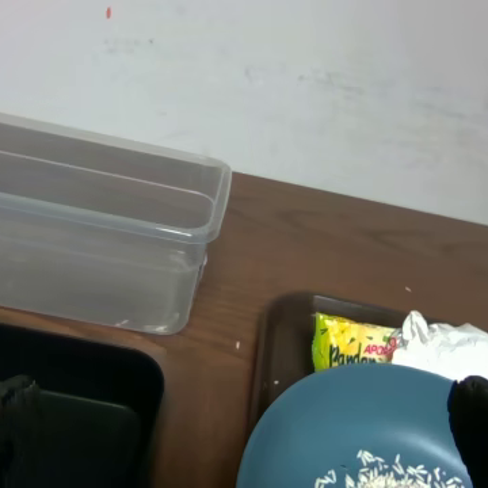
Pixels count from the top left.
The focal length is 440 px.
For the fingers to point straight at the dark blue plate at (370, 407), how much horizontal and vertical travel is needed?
Right by 8.2 centimeters, down by 14.5 centimeters.

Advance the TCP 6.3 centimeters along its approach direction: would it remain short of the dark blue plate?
Yep.

